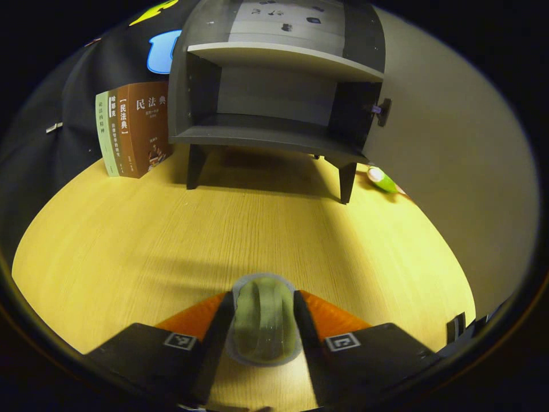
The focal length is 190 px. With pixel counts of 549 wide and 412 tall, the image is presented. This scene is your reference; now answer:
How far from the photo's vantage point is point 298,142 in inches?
11.08

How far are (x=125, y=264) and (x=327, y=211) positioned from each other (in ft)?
1.189

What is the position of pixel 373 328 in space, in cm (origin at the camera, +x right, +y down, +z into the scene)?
(5.4, 7.2, 6.5)

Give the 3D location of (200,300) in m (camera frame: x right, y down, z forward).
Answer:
(-0.085, 0.125, 0.173)

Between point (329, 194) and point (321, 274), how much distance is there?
0.222 m

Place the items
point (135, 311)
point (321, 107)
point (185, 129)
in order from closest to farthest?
point (135, 311) → point (185, 129) → point (321, 107)

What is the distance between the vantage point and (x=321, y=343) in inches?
2.54

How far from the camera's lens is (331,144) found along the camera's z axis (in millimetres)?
311

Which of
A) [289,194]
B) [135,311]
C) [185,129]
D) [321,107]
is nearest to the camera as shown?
[135,311]

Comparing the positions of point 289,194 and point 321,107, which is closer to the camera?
point 289,194

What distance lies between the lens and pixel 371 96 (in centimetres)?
26.0

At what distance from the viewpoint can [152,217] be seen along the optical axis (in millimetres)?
261

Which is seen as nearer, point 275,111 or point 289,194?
point 289,194

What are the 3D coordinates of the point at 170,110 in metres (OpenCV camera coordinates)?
(-0.164, -0.177, 0.220)

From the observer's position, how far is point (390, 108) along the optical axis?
20.6 cm

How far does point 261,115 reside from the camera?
47.9 cm

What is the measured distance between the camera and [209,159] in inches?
17.71

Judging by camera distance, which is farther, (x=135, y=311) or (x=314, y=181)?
(x=314, y=181)

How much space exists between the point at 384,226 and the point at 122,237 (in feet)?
1.608

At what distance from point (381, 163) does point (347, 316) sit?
0.824ft

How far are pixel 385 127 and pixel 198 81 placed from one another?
36.1 cm

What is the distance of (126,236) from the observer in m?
0.217

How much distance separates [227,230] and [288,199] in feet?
0.470
